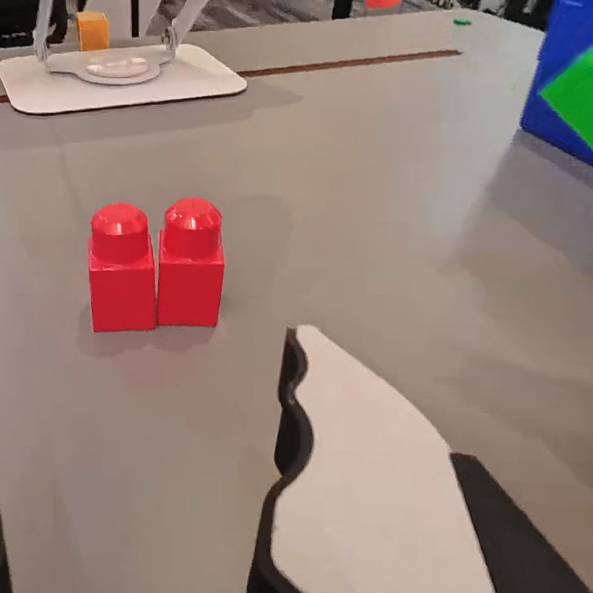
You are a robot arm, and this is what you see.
Between the surface at [45, 58] and the surface at [153, 513], the distance is 51.8 centimetres.
Comparing the surface at [110, 388] with the surface at [583, 386], the object at greater depth is the surface at [583, 386].
The direct distance between the surface at [466, 585] and the surface at [583, 386] works out to 26.0 centimetres.
